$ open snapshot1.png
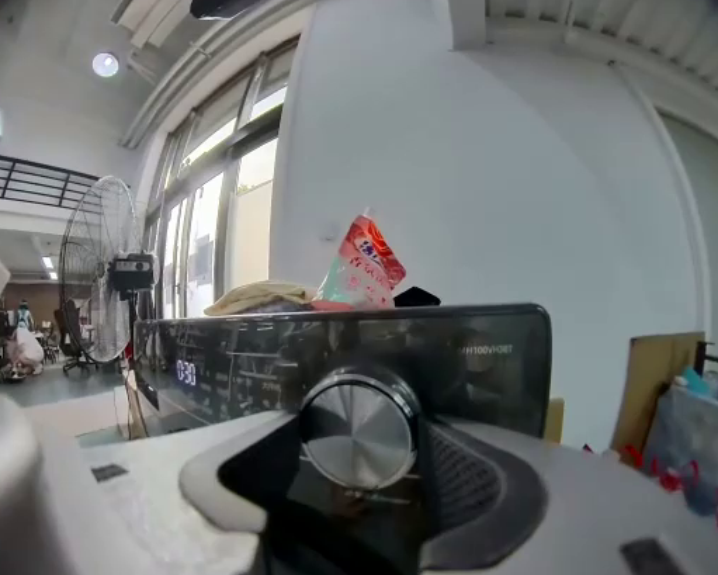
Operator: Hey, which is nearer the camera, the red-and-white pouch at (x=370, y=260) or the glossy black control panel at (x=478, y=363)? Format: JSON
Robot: {"result": "glossy black control panel"}
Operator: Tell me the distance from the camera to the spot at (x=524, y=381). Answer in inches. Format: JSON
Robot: {"result_in": 3.2}
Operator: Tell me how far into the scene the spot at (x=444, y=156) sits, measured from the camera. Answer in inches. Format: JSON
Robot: {"result_in": 32.8}
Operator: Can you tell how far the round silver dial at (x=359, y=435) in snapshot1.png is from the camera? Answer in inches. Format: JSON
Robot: {"result_in": 3.1}
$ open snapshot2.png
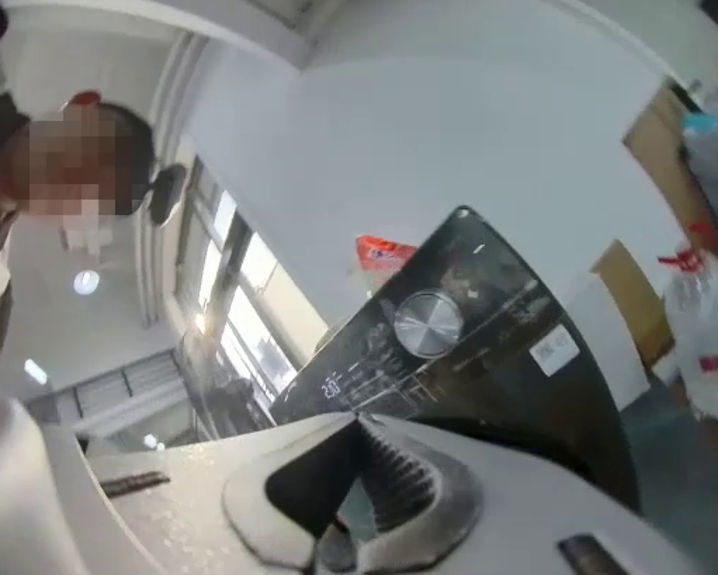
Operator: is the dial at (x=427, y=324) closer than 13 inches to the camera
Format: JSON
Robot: {"result": true}
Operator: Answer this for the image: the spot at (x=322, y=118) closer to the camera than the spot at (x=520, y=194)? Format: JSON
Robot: {"result": false}
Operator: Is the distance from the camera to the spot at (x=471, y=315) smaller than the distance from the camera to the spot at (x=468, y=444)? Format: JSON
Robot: {"result": false}
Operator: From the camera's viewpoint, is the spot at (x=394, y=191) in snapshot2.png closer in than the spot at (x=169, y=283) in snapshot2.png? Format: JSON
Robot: {"result": true}
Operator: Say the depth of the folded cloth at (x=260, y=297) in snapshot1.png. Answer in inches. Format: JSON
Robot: {"result_in": 16.3}
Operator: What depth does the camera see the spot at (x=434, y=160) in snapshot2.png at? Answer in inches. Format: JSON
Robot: {"result_in": 32.8}
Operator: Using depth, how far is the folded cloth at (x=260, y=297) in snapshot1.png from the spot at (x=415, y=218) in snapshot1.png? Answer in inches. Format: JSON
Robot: {"result_in": 27.5}
